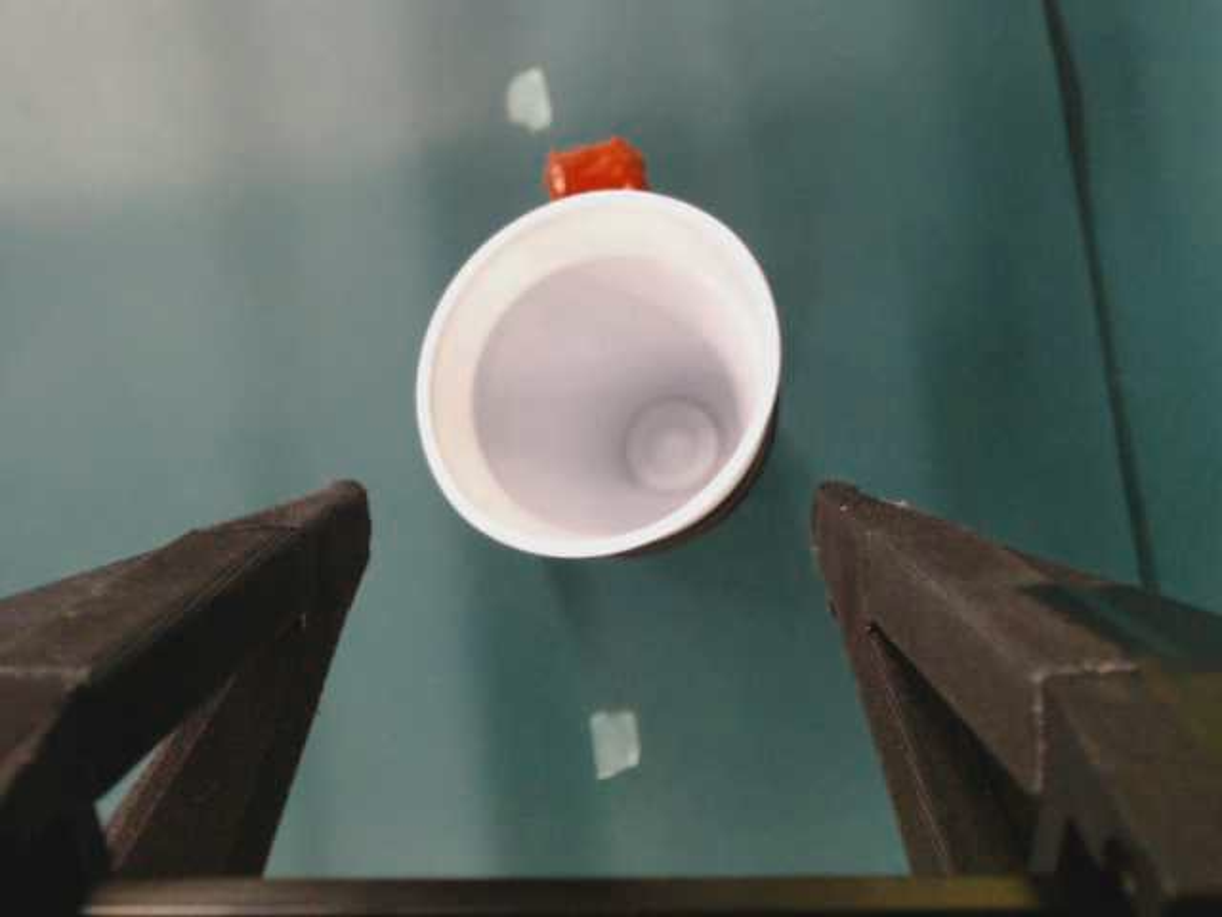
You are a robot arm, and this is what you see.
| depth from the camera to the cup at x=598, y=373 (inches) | 11.8 |
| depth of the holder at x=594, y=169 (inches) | 10.6 |
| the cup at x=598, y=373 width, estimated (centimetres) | 7.4 |
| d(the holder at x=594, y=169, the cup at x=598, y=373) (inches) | 2.1 |
